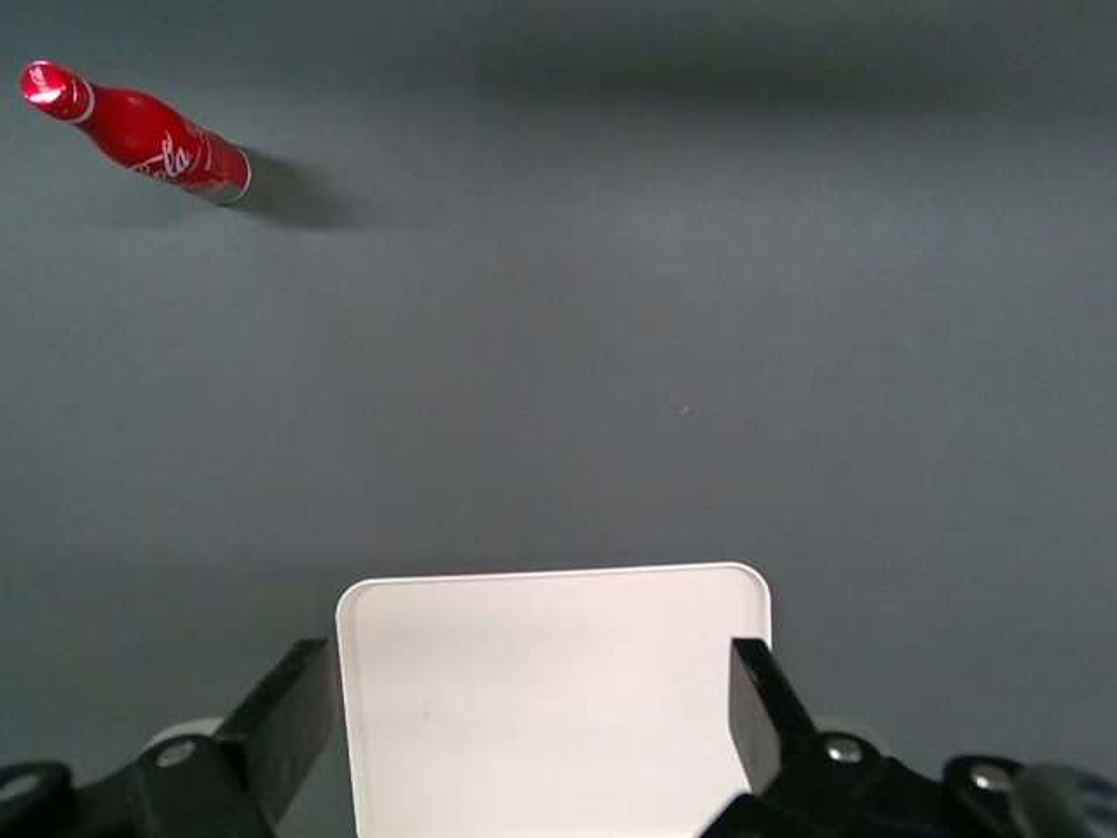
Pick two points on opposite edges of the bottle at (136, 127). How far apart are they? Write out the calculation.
Actual span ~ 5.1 cm
Opposite edges: (116, 162), (153, 99)
Apparent span = sqrt((153 - 116)**2 + (162 - 99)**2) = 73 px
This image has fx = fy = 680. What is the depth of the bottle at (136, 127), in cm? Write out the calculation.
Distance = focal length * actual span / apparent span = 680 * 5.1 / 73 = 47.5 cm
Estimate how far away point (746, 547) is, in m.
0.581
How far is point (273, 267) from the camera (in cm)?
56.1
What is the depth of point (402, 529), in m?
0.580
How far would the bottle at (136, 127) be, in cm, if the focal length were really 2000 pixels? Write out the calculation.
Distance = focal length * actual span / apparent span = 2000 * 5.1 / 73 = 139.7 cm
